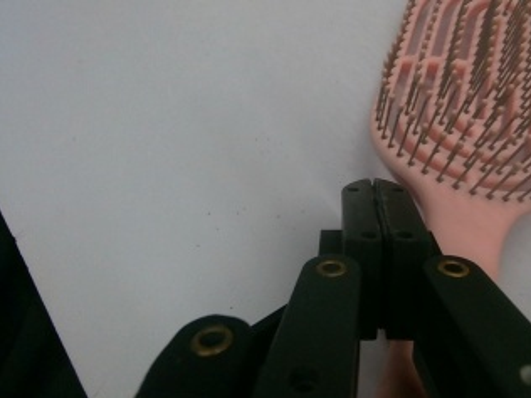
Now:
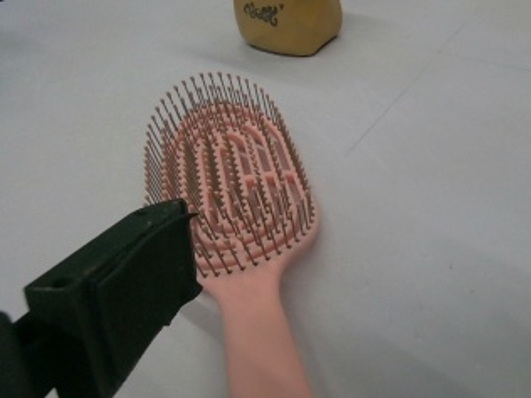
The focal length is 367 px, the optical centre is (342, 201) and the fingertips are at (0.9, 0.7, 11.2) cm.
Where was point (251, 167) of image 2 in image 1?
[522, 73]
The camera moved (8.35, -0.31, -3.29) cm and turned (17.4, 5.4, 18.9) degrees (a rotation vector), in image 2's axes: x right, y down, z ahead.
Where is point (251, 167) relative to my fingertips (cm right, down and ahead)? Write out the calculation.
Same point in image 1: (522, 73)
Lens distortion: small
Without the rotation = (522, 73) rotated by (-17.4, -5.4, -18.9) degrees = (442, 150)
Parallax in x = 442 − 251 = 191 px
Pixels from centre = 442 − 342 = 100 px
Depth = (focal length × move right − pixels from centre × move ahead) / parallax = (367 × 8.35 − 100 × (-3.29)) / 191 = (3064.45 − (-329)) / 191 = 3393.45 / 191 = 17.8 cm
Right of the camera = (x − centre x) × depth / focal length = (251 − 342) × 17.8 / 367 = -4.4 cm
Down from the camera = (y − centre y) × depth / focal length = (167 − 201) × 17.8 / 367 = -1.6 cm
Offset = (right, down, depth) − fingertips = (-4.4, -1.6, 17.8) − (0.9, 0.7, 11.2) = (-5.3, -2.3, 6.6) cm
Is that point where the fingertips would close? no
